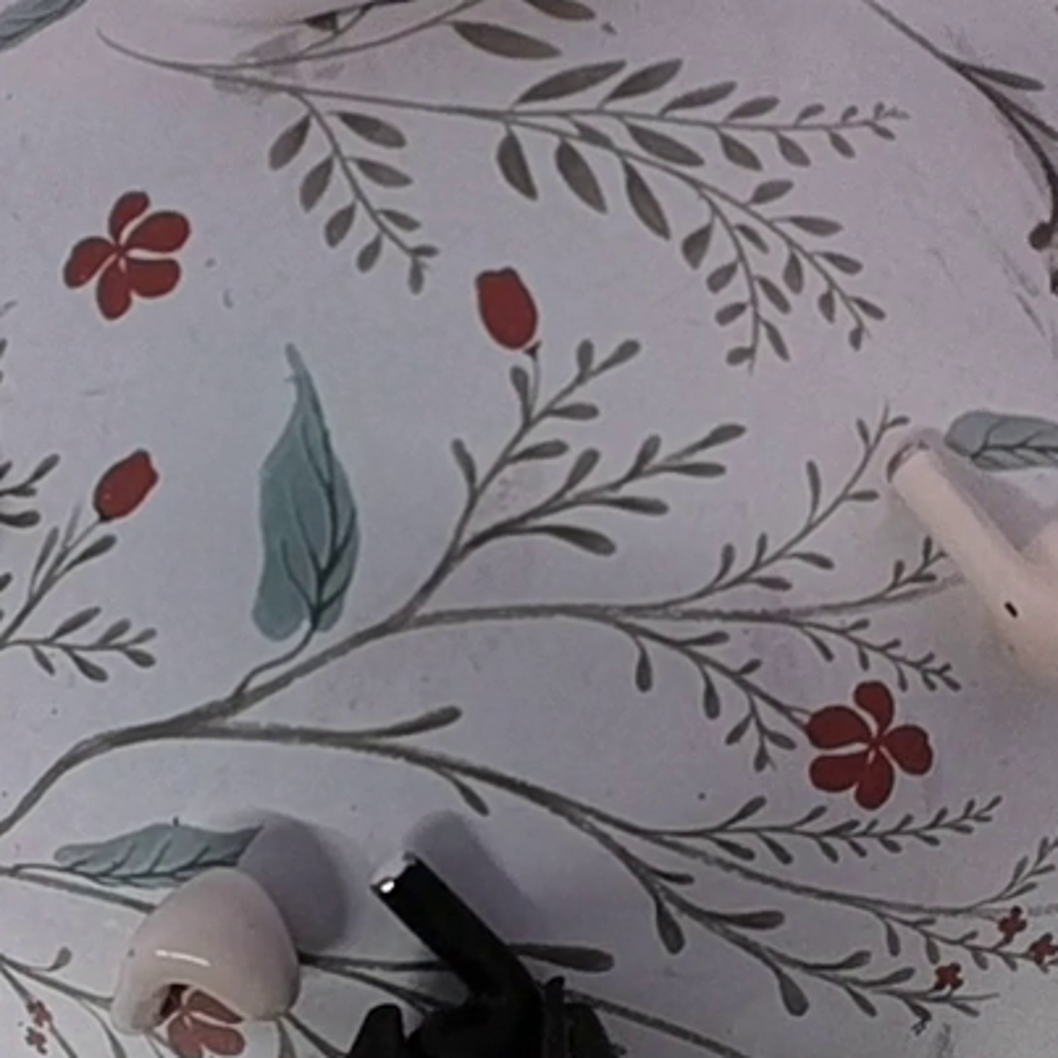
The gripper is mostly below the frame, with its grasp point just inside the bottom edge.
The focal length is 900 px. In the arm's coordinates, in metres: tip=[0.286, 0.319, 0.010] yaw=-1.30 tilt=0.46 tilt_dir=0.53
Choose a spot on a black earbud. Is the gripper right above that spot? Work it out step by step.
Black earbud: at (444, 928)
Going straight down, the gripper lands at: (486, 1027)
Offset right in the image ≈ -0.003 m
Offset up in the image ≈ 0.014 m
Image right, in the arm's axes = (cos(yaw), sin(yaw)) = (cos(-1.30), sin(-1.30)) = (0.267, -0.964)
Image up, in the arm's axes = (-sin(yaw), cos(yaw)) = (0.964, 0.267)
Move = offset right × image right + offset up × image up = -0.003 × (0.267, -0.964) + 0.014 × (0.964, 0.267) = (0.013, 0.007) m
Goal = tip + move = (0.286, 0.319) + (0.013, 0.007) = (0.299, 0.326) m
Distance to move = √(0.013² + 0.007²) = 0.015 m
Lined up (within 0.02 m)? 0.015 < 0.02, so yes
